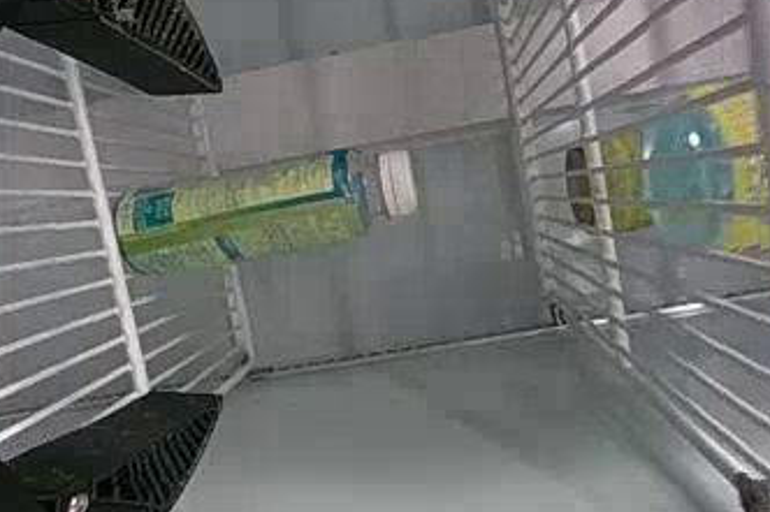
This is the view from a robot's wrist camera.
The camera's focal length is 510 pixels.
- the bottle seen at (295, 205) actual length: 179mm
- breadth of the bottle seen at (295, 205): 53mm
- the bottle seen at (295, 205) range from camera: 283mm
